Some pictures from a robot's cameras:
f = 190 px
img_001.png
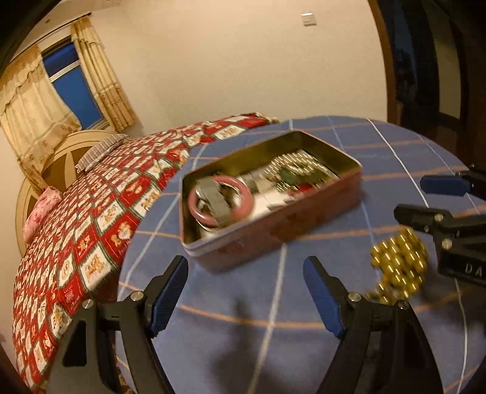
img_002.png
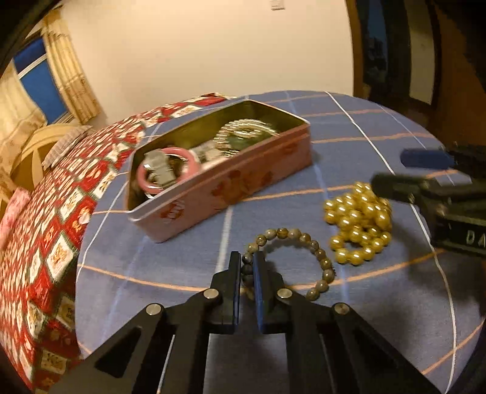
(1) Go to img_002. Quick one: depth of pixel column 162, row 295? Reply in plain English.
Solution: The image puts pixel column 162, row 295 at a depth of 12.9 cm.
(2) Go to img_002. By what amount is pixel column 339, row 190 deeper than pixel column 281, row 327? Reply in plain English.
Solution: Compared with pixel column 281, row 327, pixel column 339, row 190 is farther from the lens by 9.7 cm.
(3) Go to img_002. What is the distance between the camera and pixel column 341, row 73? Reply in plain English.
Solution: Measured from the camera, pixel column 341, row 73 is 84.9 cm away.
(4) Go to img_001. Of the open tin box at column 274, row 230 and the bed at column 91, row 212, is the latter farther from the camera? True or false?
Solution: true
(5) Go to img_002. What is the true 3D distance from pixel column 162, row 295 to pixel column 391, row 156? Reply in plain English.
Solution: Straight-line distance, pixel column 162, row 295 to pixel column 391, row 156: 28.8 cm.
